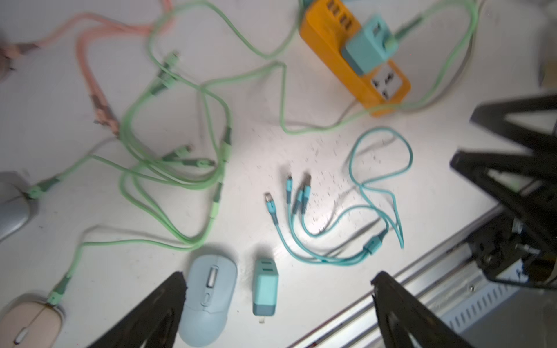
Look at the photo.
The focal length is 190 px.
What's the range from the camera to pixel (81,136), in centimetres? 23.3 cm
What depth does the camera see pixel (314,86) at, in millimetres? 270 mm
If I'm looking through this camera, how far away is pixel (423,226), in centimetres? 29.5 cm
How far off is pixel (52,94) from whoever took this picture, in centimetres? 22.8 cm
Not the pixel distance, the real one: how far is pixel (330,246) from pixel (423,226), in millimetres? 149 mm
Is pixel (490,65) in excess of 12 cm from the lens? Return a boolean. true
